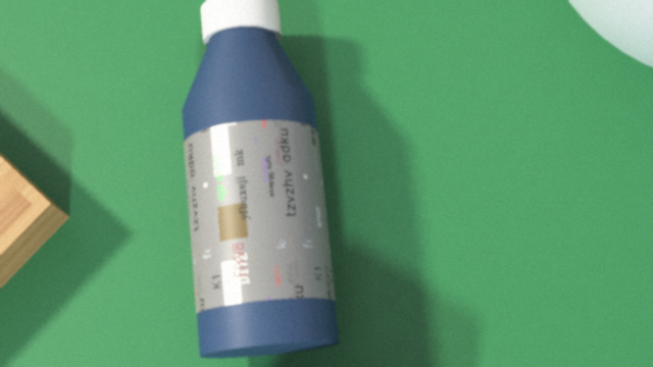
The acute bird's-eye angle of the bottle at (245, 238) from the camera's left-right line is 84°.
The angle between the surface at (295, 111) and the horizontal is 46°.
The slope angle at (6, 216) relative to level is 0°.
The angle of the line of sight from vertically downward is 13°.
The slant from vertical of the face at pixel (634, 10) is 10°.
